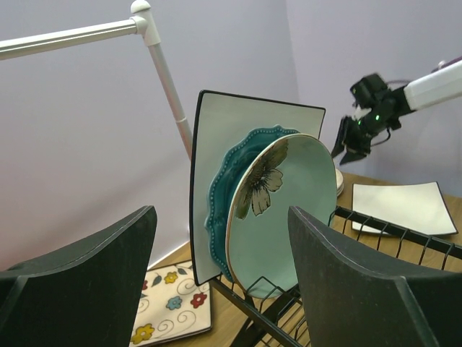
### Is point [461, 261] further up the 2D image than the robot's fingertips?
no

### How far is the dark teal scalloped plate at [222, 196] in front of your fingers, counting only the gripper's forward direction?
98 mm

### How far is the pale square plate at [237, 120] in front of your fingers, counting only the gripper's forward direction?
172 mm

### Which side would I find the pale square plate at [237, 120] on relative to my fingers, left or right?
right

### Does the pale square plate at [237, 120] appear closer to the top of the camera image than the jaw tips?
yes

